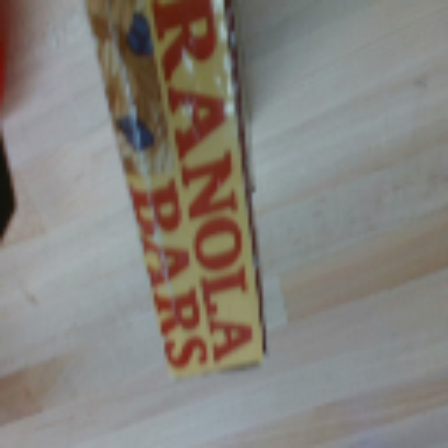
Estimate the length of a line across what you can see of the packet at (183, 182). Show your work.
True size ~ 3.4 cm
Endpoints: (132, 188), (250, 175)
Size in pixels = sqrt((250 - 132)**2 + (188 - 175)**2) = 119 px
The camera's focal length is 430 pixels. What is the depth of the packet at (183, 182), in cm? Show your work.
Distance from the camera = focal length * true size / size in pixels = 430 * 3.4 / 119 = 12.3 cm
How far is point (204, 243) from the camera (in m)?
0.130
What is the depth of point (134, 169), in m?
0.120
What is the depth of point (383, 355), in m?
0.326
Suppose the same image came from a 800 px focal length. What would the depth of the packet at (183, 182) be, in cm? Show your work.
Distance from the camera = focal length * true size / size in pixels = 800 * 3.4 / 119 = 22.9 cm
